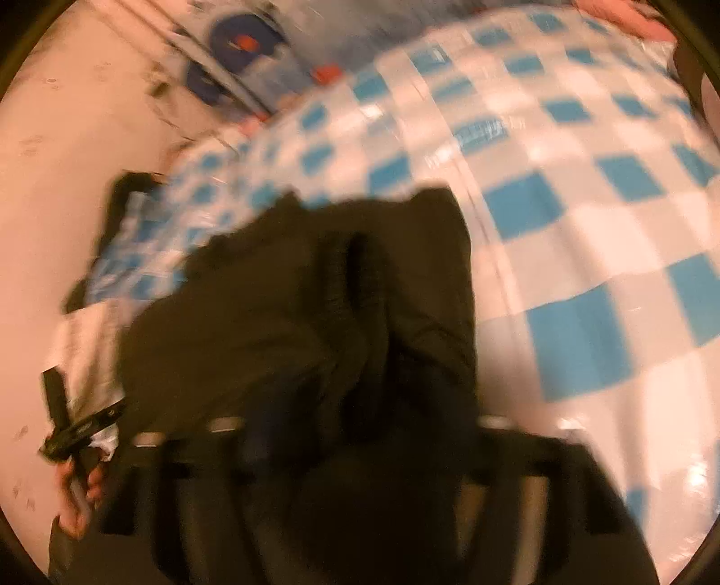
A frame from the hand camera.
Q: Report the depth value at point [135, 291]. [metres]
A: 0.462m
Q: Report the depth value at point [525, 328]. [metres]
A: 0.138m
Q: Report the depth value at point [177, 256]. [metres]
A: 0.510m
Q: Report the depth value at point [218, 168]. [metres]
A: 0.541m
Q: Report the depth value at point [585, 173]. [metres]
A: 0.149m
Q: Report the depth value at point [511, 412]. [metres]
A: 0.122m
